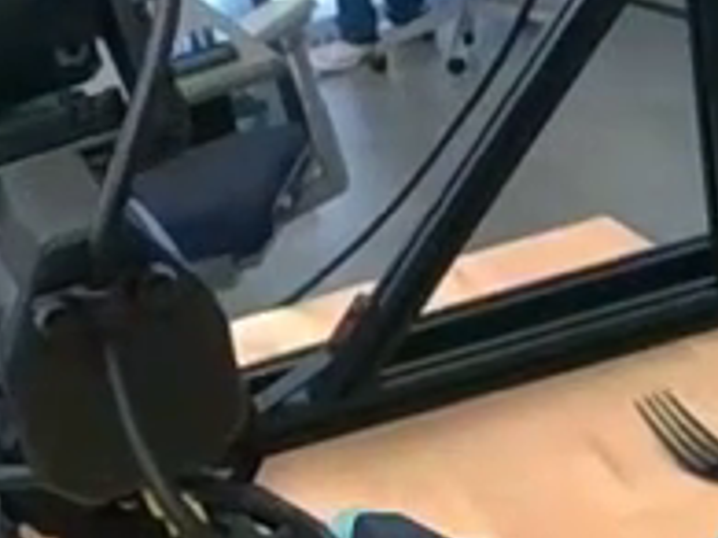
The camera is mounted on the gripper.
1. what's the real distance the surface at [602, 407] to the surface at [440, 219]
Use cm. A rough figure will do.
It comes to 12 cm.
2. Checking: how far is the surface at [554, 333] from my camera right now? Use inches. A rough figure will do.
I'd estimate 26 in.
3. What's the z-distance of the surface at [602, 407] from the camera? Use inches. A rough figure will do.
24 in.
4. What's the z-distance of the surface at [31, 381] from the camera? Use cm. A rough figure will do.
28 cm from the camera.
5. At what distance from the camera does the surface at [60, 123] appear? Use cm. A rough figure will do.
I'd estimate 32 cm.
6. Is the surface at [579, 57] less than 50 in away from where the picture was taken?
yes
